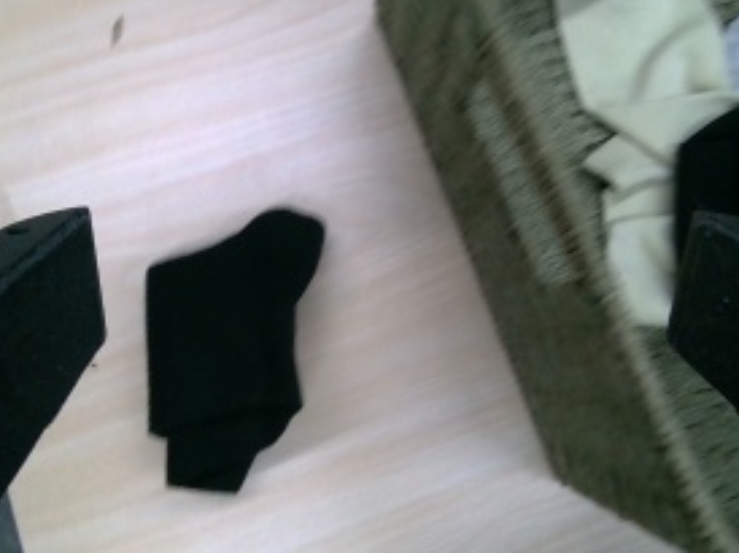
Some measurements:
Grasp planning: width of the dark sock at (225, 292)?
About 6.6 cm

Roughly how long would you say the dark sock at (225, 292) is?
About 11.7 cm

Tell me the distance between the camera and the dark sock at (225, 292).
About 27.5 cm

